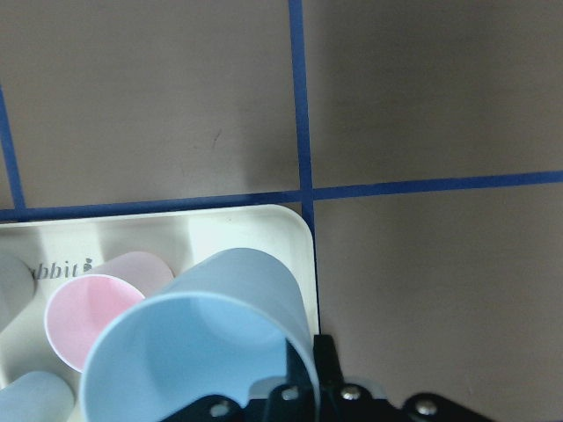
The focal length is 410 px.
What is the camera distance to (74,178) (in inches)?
13.16

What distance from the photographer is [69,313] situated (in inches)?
11.40

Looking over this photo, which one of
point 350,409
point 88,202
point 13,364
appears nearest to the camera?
point 350,409

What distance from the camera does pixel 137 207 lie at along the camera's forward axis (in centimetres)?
34.0

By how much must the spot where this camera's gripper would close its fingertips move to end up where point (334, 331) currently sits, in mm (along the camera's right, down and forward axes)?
(33, 48, 202)

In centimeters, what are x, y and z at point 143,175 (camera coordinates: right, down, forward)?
(-11.4, -3.1, 33.3)

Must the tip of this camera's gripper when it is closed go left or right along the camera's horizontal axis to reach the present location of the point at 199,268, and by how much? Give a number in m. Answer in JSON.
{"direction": "left", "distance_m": 0.047}

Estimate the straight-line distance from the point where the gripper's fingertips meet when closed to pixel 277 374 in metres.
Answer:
0.028

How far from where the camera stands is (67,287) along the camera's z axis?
0.884 ft

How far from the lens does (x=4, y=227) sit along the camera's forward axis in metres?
0.340

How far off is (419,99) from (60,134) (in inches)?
11.26

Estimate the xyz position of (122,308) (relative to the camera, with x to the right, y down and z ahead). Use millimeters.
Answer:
(-135, 80, 343)

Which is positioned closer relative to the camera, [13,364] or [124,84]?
[124,84]

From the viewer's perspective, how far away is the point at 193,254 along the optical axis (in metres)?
0.347

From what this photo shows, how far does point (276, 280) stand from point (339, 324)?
0.212 meters

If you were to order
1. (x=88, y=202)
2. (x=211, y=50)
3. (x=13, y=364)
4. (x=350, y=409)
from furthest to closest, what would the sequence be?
(x=13, y=364)
(x=88, y=202)
(x=211, y=50)
(x=350, y=409)

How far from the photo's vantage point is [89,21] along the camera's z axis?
0.308 m

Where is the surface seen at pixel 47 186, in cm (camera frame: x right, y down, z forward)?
(-19.4, -2.1, 33.6)

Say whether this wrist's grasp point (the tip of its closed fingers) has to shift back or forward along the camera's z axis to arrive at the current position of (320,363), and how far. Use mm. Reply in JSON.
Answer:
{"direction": "back", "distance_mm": 26}

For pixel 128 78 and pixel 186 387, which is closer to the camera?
pixel 186 387

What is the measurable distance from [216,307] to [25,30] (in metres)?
0.271

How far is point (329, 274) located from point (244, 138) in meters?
0.136

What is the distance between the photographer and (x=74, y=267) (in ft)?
1.143

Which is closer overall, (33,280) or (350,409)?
(350,409)

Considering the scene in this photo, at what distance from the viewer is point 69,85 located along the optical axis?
0.318 meters

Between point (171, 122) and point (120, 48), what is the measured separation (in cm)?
6.6

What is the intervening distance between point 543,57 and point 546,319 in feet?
0.725
